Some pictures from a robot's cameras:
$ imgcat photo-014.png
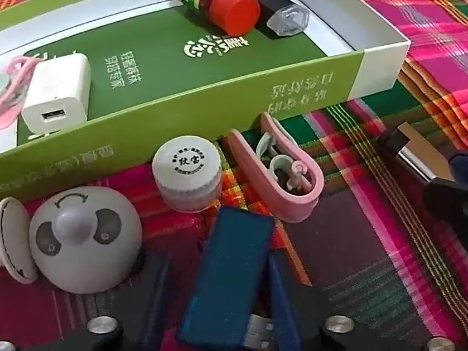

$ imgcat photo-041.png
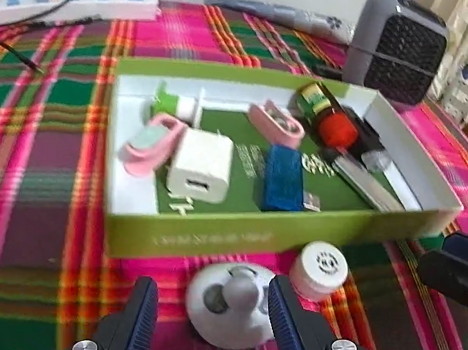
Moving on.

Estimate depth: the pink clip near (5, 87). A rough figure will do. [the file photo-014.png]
Around 16 cm.
